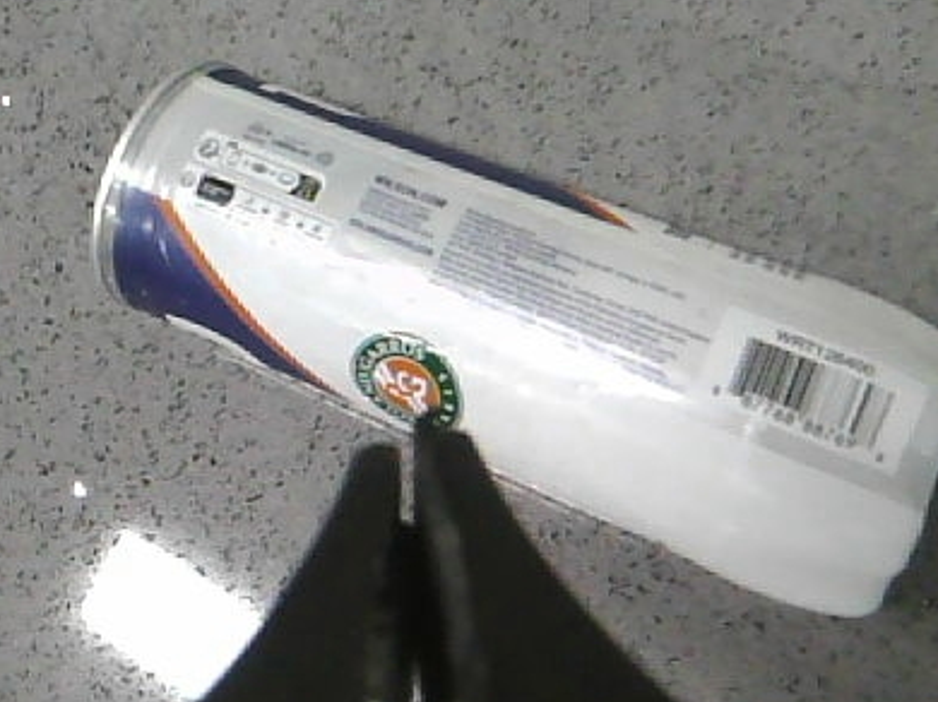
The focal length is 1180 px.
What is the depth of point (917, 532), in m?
0.247
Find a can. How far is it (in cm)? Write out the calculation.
Position in the image: (708, 397)
Endpoints: (113, 155), (932, 492)
Size in the image = √((932 - 113)² + (492 - 155)²) = 886 px
True size ≈ 21.0 cm
Depth = focal length × true size / size in the image = 1180 × 21.0 / 886 = 28.0 cm
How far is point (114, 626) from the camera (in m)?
0.341
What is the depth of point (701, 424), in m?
0.256
